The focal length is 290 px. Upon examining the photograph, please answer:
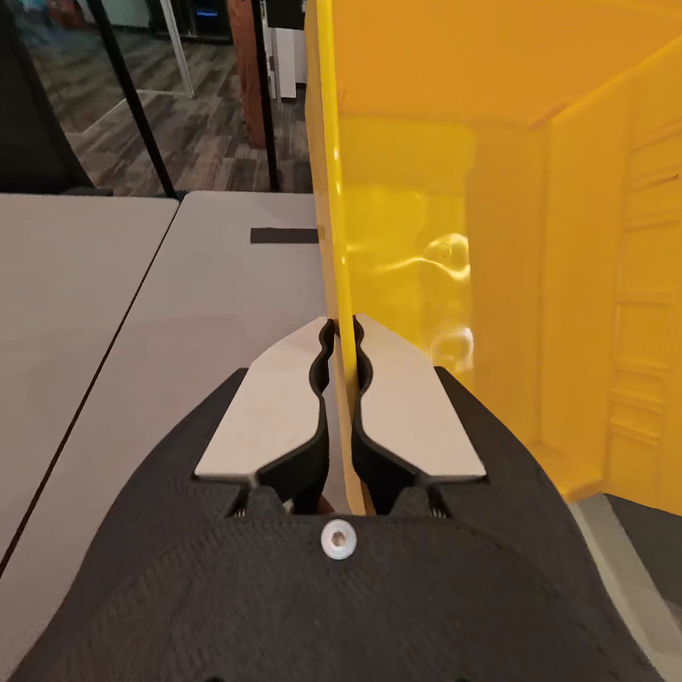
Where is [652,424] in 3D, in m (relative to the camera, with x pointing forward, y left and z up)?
(0.179, -0.195, -0.052)

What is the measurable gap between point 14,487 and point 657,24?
0.55 metres

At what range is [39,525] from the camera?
239mm

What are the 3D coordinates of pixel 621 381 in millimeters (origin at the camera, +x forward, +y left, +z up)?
(192, -188, -27)

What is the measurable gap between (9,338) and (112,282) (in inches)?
5.07

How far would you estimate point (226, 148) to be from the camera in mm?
2371

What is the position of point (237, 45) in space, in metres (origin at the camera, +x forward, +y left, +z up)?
(1.918, 0.694, 1.982)

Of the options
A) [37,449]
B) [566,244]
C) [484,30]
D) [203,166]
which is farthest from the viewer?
[203,166]

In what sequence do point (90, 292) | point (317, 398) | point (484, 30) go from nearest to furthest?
point (317, 398), point (484, 30), point (90, 292)

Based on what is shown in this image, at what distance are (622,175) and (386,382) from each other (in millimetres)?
211

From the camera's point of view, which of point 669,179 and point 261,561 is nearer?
point 261,561

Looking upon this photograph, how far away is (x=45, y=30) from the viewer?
3799 millimetres

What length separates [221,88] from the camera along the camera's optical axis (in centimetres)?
339.4

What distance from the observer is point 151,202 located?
561 millimetres

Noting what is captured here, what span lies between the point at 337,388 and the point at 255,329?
262 millimetres

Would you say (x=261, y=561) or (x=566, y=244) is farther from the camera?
(x=566, y=244)

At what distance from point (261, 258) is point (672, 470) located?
0.50 metres

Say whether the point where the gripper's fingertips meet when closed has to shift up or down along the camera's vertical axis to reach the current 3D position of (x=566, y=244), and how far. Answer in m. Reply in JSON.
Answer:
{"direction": "up", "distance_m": 0.060}

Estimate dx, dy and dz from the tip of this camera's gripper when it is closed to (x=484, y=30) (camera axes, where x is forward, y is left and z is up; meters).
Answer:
(0.005, -0.074, 0.150)

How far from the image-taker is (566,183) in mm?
202

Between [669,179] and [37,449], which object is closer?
[669,179]

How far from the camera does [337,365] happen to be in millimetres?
134

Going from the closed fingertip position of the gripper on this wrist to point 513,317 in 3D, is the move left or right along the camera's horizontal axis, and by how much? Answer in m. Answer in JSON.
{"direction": "right", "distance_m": 0.135}

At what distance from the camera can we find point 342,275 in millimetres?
106

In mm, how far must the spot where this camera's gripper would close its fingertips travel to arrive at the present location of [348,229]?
76

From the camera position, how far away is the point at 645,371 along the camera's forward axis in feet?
0.58

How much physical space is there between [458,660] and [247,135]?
118.00 inches
